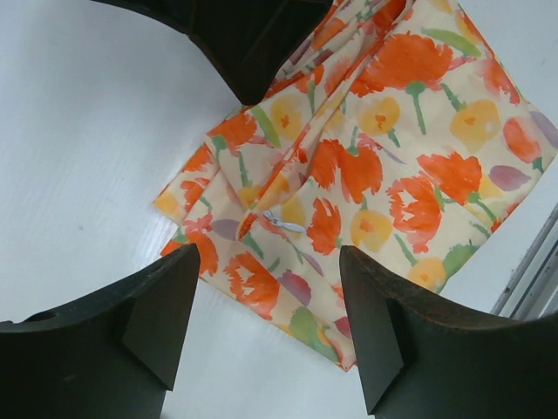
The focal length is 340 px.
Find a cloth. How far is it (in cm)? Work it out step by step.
Position in the image: (392, 141)
Endpoints: (238, 300), (486, 43)
Apparent size = √((486 − 238)² + (300 − 43)²) = 357 px
True size ≈ 21.8 cm
Distance from the camera = focal length × true size ÷ apparent size = 340 × 21.8 ÷ 357 = 20.8 cm
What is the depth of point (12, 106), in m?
0.213
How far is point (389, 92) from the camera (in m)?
0.207
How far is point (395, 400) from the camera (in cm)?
8.1
